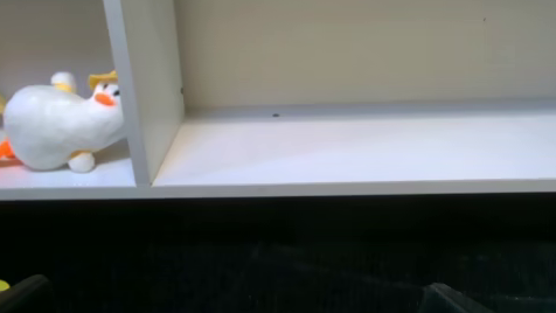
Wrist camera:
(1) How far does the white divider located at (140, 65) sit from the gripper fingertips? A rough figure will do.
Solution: 25 cm
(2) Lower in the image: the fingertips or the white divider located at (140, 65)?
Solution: the fingertips
